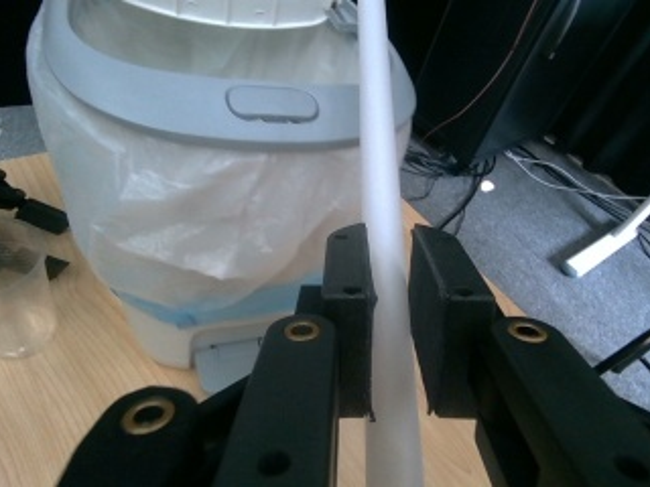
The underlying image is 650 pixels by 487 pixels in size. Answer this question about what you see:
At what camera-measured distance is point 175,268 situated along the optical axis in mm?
227

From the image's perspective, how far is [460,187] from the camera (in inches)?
65.90

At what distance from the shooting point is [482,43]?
4.417 ft

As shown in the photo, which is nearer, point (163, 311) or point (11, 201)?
point (163, 311)

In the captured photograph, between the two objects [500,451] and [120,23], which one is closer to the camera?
[500,451]

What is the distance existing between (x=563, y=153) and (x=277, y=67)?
6.623ft

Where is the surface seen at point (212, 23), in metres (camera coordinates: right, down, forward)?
(-0.076, -0.150, 0.303)

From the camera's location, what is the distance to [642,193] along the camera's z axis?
1809mm

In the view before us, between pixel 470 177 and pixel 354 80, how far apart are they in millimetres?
1537

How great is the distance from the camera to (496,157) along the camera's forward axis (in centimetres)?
188.4

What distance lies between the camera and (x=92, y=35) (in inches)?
10.19

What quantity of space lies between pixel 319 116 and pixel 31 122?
1.469m

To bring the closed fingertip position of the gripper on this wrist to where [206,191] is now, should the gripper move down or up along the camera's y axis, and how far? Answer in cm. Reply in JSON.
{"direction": "up", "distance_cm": 2.9}

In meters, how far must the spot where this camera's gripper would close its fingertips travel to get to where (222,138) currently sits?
0.103

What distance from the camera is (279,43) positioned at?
34.1 centimetres

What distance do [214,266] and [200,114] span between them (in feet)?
0.259

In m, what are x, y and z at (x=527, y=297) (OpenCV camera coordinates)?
(0.635, 0.169, 1.357)

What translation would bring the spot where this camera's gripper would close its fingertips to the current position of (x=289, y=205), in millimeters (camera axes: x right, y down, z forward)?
(-31, -24, 102)

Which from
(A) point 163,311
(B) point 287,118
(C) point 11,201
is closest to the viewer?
(B) point 287,118

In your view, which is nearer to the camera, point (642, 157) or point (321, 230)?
point (321, 230)

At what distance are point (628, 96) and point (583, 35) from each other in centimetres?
41.9

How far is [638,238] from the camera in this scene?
169.5 centimetres

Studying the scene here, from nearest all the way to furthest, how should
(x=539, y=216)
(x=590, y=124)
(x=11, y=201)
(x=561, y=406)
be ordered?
1. (x=561, y=406)
2. (x=11, y=201)
3. (x=539, y=216)
4. (x=590, y=124)

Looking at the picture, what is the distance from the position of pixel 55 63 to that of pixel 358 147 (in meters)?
0.135

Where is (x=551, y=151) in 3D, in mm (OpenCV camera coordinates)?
(1056, -431, 2004)

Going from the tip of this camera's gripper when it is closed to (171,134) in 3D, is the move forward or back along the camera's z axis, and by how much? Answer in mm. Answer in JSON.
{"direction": "forward", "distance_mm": 68}

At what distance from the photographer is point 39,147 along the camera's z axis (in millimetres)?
1325
